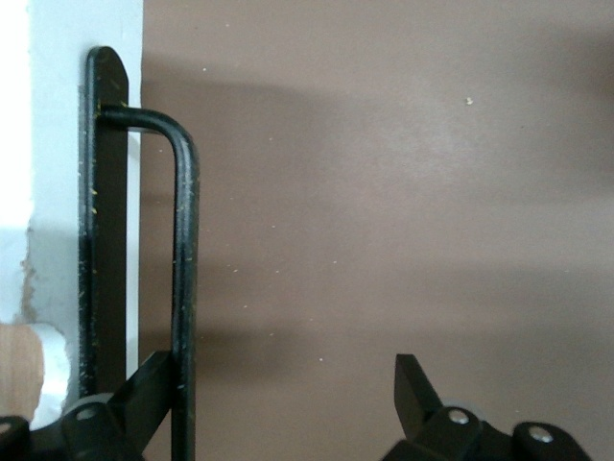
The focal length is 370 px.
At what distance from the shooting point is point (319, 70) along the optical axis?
0.933 ft

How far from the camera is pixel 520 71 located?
29.4 centimetres

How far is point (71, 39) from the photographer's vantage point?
0.13 m

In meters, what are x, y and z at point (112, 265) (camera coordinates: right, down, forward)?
(-0.078, 0.012, 0.147)

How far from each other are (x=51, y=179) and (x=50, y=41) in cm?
4.6

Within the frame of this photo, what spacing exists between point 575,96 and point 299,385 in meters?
0.32

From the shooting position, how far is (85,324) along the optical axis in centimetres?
13.5

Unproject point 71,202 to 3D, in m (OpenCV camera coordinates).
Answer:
(-0.085, -0.012, 0.132)

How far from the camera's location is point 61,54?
0.13m

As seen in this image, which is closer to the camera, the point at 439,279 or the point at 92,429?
the point at 92,429

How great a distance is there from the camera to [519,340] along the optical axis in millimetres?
311

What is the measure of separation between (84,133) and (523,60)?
31.5 centimetres

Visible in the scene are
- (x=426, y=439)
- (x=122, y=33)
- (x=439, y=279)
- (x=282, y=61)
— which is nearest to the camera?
(x=426, y=439)

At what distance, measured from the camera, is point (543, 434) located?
0.09 m

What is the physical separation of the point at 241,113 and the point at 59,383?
0.21 metres

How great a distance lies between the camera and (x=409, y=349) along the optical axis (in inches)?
12.03

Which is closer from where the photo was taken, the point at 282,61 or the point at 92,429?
the point at 92,429
